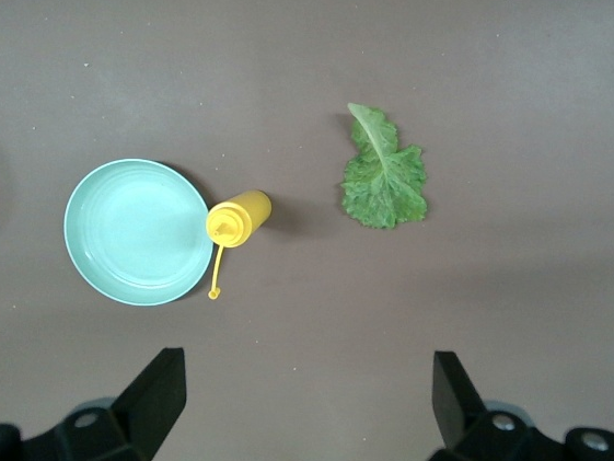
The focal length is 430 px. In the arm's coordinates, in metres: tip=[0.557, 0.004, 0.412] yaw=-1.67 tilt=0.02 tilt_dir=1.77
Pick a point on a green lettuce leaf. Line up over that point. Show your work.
Green lettuce leaf: pixel (385, 176)
Going straight down, the gripper lands at: (336, 213)
Offset right in the picture ≈ 0.064 m
Offset up in the picture ≈ 0.050 m
Picture right, in the arm's axes = (cos(yaw), sin(yaw)) = (cos(-1.67), sin(-1.67)) = (-0.099, -0.995)
Picture up, in the arm's axes = (-sin(yaw), cos(yaw)) = (0.995, -0.099)
Move = offset right × picture right + offset up × picture up = 0.064 × (-0.099, -0.995) + 0.050 × (0.995, -0.099) = (0.043, -0.069) m
Goal = tip + move = (0.557, 0.004) + (0.043, -0.069) = (0.600, -0.065) m
Distance to move = √(0.043² + (-0.069)²) = 0.081 m
Lined up before moving (within 0.02 m)? 0.081 ≥ 0.02, so no
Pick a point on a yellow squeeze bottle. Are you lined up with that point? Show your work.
Yellow squeeze bottle: pixel (234, 218)
Going straight down, the gripper lands at: (336, 213)
Offset right in the picture ≈ -0.097 m
Offset up in the picture ≈ 0.017 m
Picture right, in the arm's axes = (cos(yaw), sin(yaw)) = (cos(-1.67), sin(-1.67)) = (-0.099, -0.995)
Picture up, in the arm's axes = (-sin(yaw), cos(yaw)) = (0.995, -0.099)
Move = offset right × picture right + offset up × picture up = -0.097 × (-0.099, -0.995) + 0.017 × (0.995, -0.099) = (0.027, 0.095) m
Goal = tip + move = (0.557, 0.004) + (0.027, 0.095) = (0.584, 0.099) m
Distance to move = √(0.027² + 0.095²) = 0.099 m
Lined up (within 0.02 m)? 0.099 ≥ 0.02, so no
